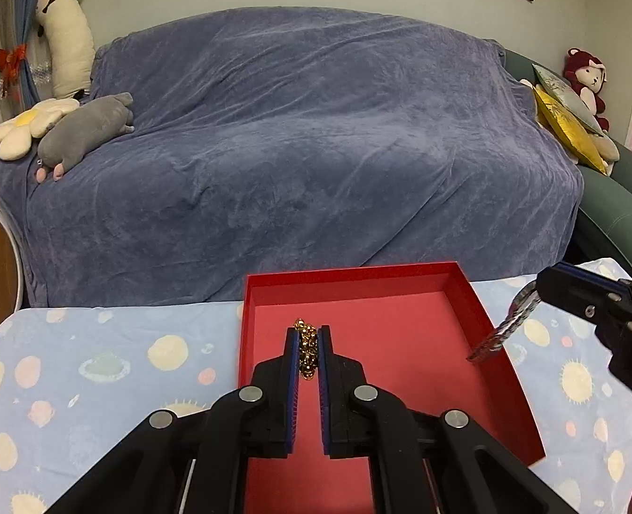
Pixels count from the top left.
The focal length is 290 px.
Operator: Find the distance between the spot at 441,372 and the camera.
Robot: 10.3 inches
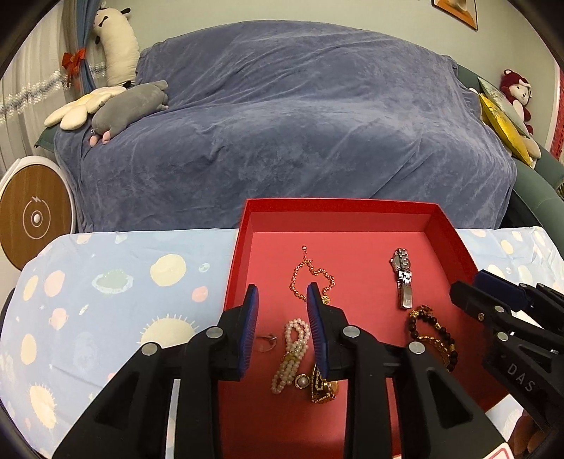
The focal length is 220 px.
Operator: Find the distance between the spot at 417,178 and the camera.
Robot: 25.5 inches
